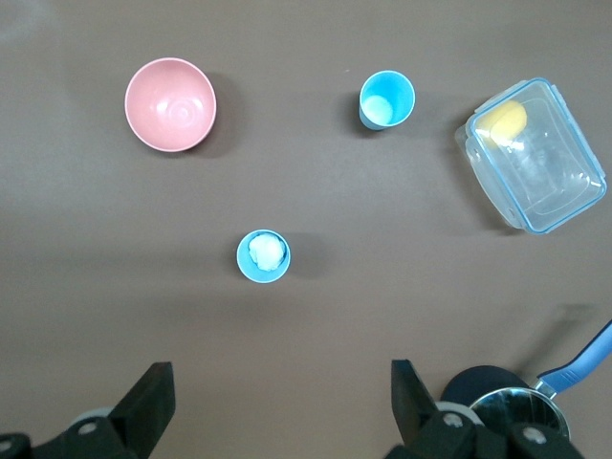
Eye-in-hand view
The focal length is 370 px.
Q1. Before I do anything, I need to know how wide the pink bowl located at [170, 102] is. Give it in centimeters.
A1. approximately 12.9 cm

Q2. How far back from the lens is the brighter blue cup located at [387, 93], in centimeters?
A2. approximately 56.5 cm

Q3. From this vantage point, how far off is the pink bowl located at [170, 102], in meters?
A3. approximately 0.569 m

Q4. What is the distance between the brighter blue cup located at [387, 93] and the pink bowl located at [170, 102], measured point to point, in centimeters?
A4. approximately 33.5 cm

